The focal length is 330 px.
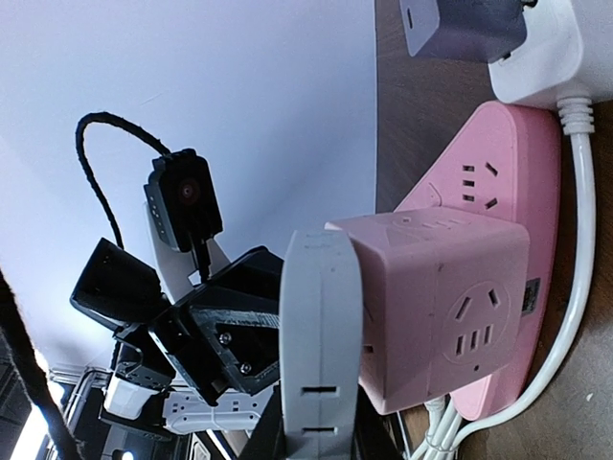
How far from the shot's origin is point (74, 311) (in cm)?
55.9

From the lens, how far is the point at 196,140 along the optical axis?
423 millimetres

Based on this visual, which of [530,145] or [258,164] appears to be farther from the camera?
[258,164]

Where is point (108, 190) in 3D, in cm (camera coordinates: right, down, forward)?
(-32.1, -6.0, 44.5)

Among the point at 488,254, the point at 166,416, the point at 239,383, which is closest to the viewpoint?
the point at 488,254

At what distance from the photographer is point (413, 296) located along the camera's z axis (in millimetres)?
80

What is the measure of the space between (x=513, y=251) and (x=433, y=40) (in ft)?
0.225

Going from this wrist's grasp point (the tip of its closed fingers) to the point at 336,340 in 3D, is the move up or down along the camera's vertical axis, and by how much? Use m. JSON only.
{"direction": "up", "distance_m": 0.033}

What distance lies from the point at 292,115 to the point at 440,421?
1.232 ft

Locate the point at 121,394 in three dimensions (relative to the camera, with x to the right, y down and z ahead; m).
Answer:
(-0.241, 0.211, 0.327)

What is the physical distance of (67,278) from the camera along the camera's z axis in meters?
0.518

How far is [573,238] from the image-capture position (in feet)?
0.322

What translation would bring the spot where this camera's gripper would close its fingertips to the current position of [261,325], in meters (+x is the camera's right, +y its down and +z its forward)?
(-0.025, -0.010, 0.052)

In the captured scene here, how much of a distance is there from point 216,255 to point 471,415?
0.569 ft

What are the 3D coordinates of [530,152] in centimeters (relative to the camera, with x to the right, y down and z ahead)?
(7.6, -2.6, 9.3)

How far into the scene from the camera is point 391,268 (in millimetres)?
77

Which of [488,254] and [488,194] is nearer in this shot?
[488,254]

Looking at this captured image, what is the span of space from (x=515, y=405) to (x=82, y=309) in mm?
293

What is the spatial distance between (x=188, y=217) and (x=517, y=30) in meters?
0.171

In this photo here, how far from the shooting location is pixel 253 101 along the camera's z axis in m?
0.401

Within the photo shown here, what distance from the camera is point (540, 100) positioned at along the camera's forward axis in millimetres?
83

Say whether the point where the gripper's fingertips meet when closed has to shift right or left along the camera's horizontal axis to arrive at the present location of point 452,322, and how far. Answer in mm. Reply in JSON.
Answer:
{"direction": "right", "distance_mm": 39}

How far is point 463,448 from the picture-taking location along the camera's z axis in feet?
0.609

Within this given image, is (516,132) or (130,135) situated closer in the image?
(516,132)

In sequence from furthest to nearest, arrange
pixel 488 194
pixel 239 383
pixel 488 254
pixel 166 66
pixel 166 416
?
1. pixel 166 416
2. pixel 166 66
3. pixel 239 383
4. pixel 488 194
5. pixel 488 254

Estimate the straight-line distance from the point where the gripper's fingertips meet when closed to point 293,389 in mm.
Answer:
38
